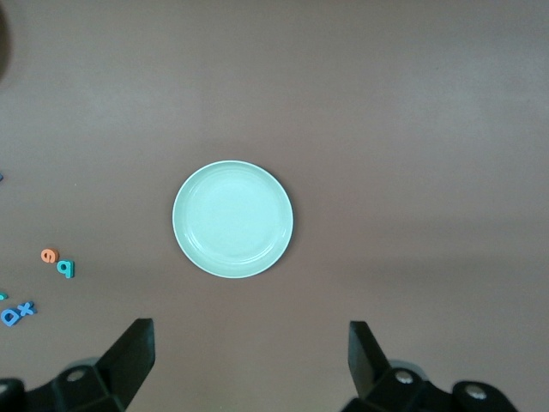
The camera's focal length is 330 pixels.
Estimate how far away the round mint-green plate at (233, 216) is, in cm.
54.7
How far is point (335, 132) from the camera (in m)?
0.539
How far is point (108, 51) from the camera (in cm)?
52.9
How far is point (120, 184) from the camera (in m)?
0.567
